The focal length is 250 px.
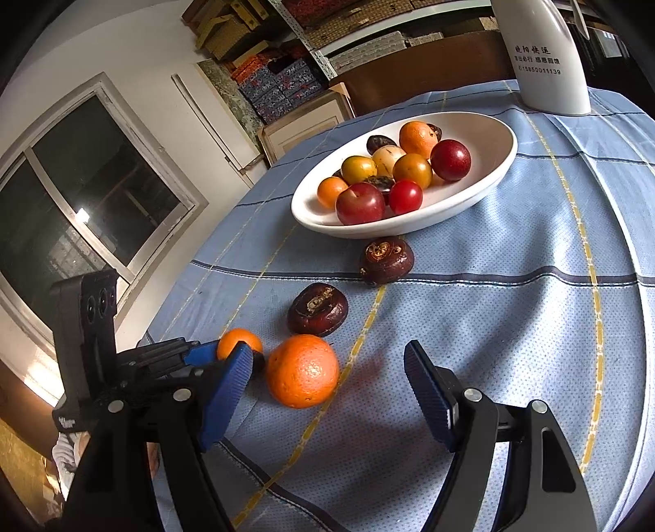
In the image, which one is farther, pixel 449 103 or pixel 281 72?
pixel 281 72

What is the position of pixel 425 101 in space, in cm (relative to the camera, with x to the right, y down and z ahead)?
(22.0, -40.3, 43.9)

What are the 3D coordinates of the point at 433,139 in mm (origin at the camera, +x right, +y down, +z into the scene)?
(113, -152, 228)

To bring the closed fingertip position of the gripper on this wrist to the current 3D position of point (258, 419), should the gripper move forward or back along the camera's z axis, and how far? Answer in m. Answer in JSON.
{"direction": "forward", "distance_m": 0.025}

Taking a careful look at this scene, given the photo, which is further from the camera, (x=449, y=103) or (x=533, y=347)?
(x=449, y=103)

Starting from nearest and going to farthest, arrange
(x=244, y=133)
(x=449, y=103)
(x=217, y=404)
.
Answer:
(x=217, y=404) → (x=449, y=103) → (x=244, y=133)

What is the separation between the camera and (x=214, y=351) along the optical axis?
0.186m

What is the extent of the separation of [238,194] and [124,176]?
721 mm

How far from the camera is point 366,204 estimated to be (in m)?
0.186

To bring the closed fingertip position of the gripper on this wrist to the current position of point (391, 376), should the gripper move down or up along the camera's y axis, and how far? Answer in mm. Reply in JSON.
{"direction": "down", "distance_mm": 18}

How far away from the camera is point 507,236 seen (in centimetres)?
14.6

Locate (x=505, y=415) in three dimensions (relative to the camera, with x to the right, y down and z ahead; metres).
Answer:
(0.060, 0.047, 0.061)

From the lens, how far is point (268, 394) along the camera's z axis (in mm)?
166

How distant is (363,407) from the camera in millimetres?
128

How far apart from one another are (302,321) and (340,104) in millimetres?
1230

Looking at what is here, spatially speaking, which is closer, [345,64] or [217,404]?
[217,404]

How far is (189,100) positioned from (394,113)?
129.2 centimetres

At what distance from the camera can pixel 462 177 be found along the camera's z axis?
0.191m

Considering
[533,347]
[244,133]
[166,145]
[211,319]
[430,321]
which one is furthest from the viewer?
[244,133]

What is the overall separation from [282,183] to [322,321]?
15.58 inches

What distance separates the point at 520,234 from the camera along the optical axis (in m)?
0.142

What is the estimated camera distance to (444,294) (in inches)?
5.87

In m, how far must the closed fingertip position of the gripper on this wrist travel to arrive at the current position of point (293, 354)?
0.022

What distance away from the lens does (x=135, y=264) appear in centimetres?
102.0

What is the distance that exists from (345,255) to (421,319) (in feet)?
0.332

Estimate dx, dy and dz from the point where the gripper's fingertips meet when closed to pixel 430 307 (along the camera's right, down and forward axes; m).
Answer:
(0.063, -0.018, 0.021)

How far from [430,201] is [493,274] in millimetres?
92
